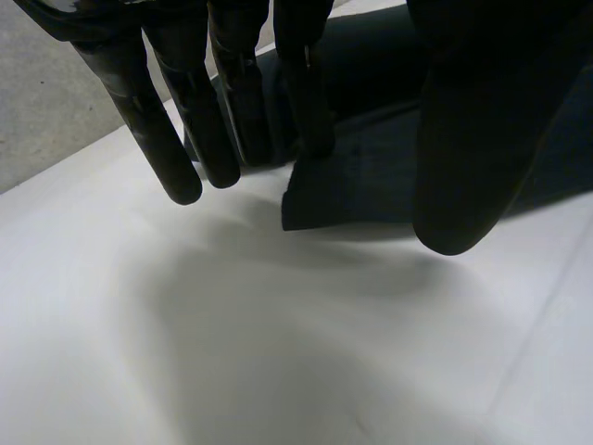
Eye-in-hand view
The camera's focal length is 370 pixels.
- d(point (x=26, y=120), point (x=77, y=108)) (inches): 2
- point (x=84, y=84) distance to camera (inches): 19
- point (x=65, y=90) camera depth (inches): 18
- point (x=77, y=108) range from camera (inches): 19
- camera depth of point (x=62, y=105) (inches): 18
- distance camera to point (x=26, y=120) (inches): 17
